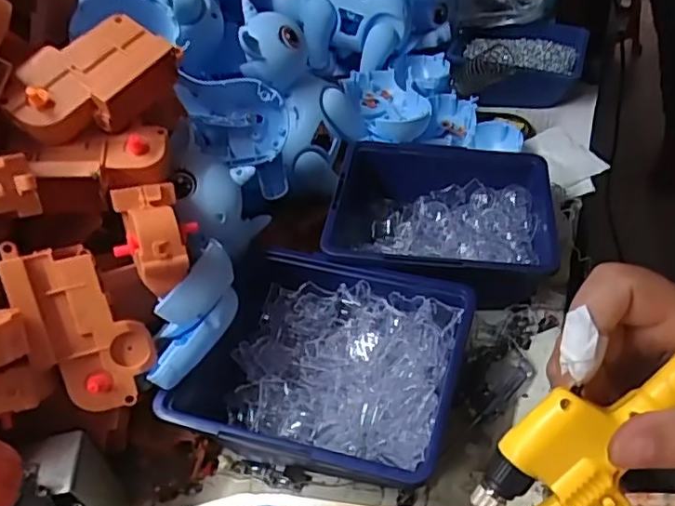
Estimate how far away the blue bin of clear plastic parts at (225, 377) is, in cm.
38.8
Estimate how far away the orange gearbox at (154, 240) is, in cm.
32.5
